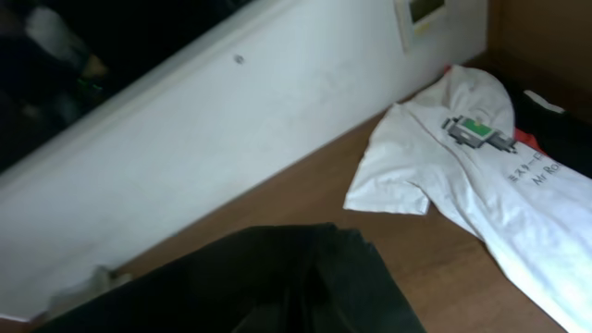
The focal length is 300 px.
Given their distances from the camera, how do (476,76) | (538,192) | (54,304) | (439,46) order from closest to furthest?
(538,192) → (476,76) → (439,46) → (54,304)

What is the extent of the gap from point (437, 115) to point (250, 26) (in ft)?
1.47

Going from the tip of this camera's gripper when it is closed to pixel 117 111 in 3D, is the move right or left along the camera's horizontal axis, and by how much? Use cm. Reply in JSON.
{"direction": "left", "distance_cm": 35.3}

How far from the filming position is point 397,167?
67.8 cm

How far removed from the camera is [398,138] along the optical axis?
2.351 feet

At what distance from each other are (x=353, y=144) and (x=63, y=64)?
0.65 meters

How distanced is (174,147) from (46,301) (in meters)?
0.70

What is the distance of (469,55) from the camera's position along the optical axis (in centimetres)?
78.8

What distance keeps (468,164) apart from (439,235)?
0.510 feet

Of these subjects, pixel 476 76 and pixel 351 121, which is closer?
pixel 476 76

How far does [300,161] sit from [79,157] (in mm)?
521

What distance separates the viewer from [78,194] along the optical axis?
700mm

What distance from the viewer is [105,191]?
0.72 metres

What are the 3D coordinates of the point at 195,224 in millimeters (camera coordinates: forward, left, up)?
(880, 287, -173)

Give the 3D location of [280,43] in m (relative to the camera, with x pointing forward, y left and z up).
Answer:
(0.609, 0.026, 0.249)

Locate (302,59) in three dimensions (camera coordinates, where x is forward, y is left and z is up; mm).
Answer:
(648, -21, 229)

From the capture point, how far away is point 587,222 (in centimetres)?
46.7

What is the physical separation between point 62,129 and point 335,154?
0.63 m

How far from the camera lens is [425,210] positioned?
603mm

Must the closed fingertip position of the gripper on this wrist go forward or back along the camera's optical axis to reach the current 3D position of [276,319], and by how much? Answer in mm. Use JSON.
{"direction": "back", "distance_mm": 36}

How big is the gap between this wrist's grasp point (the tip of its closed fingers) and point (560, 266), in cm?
56.1

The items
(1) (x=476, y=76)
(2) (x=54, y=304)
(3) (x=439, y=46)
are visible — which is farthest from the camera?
(2) (x=54, y=304)

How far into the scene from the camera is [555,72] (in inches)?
25.42

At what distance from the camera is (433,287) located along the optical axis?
1.708 feet

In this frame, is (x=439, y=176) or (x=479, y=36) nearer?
(x=439, y=176)

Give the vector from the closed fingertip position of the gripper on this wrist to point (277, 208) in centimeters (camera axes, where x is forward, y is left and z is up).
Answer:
(68.2, 3.9, -7.7)

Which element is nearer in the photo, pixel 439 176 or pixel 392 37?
pixel 439 176
